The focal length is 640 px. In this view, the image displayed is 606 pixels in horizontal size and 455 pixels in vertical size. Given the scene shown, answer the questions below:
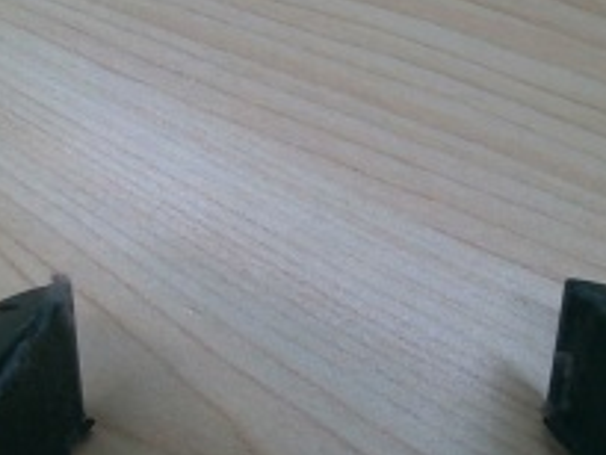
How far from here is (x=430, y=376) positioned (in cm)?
12.6

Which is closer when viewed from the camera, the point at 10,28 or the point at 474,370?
the point at 474,370

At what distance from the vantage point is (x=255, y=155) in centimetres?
15.0

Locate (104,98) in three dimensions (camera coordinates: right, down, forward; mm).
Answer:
(-49, -31, 156)

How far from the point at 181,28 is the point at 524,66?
88 mm

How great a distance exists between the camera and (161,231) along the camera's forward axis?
5.47 inches

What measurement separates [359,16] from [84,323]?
0.105 metres

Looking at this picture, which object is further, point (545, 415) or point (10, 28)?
point (10, 28)

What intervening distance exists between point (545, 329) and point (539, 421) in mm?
19

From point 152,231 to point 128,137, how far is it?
0.027 meters

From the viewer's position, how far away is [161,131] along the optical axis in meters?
0.152

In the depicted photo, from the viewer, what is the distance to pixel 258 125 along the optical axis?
0.505ft

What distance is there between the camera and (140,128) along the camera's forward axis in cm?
15.2

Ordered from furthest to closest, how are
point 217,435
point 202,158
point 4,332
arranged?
point 202,158 > point 217,435 > point 4,332

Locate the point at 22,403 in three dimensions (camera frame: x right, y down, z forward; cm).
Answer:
(-3.4, 2.1, 7.4)

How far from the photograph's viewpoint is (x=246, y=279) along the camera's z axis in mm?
134

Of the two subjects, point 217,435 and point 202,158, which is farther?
point 202,158

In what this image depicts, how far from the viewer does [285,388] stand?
12.3 centimetres

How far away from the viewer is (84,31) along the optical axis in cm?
16.7

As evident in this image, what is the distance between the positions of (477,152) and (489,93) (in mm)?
19

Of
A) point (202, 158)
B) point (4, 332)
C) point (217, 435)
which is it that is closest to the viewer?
point (4, 332)

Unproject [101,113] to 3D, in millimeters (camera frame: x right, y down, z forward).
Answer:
(-49, -27, 154)

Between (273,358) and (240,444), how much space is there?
18mm
